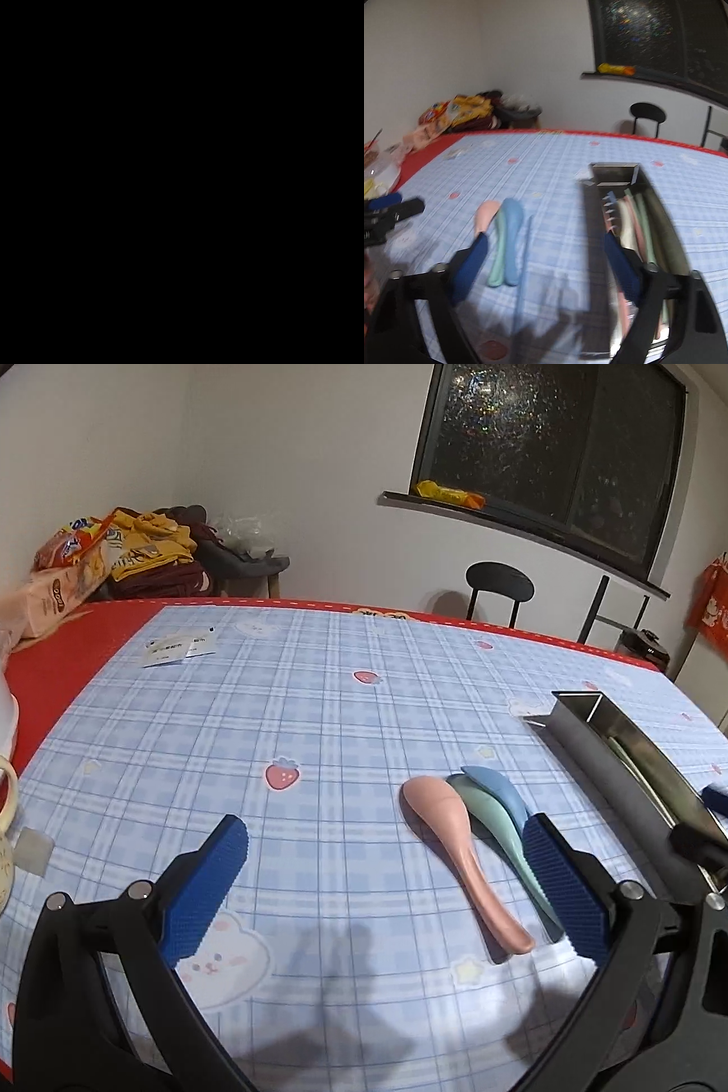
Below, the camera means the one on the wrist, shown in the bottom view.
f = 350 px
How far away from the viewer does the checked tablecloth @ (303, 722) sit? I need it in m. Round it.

It's about 0.29 meters away.

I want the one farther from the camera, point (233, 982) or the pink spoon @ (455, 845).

The more distant is the pink spoon @ (455, 845).

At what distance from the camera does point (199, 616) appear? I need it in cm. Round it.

Roughly 44 centimeters.

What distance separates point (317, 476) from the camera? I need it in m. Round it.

0.93 meters.

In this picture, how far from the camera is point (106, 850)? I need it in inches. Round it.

About 6 inches.

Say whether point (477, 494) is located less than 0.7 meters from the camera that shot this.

No

